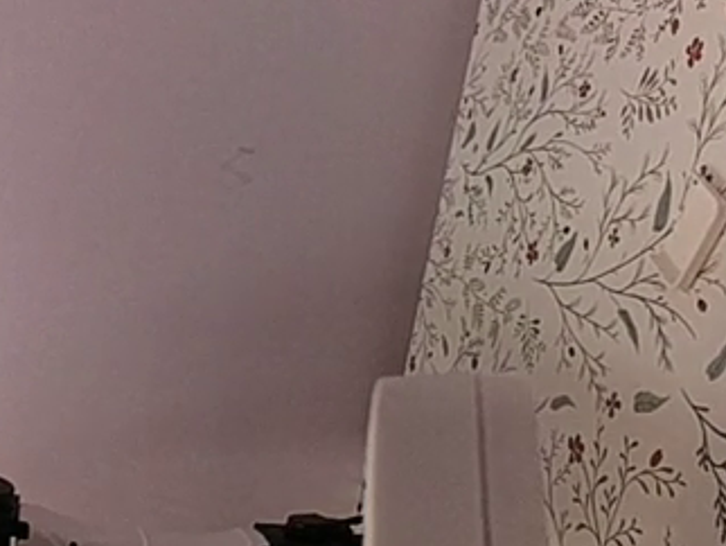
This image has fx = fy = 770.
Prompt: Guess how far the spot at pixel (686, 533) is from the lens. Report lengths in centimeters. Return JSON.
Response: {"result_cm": 34.2}

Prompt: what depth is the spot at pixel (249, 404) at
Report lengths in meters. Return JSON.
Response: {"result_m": 0.821}

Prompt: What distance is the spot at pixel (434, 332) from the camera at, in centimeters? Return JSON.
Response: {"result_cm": 73.5}

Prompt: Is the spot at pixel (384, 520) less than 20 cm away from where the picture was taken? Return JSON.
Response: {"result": true}

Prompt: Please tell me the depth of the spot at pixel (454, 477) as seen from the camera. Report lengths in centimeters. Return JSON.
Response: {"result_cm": 7.1}

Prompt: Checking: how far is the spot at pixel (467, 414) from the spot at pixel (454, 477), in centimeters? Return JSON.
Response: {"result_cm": 0.7}

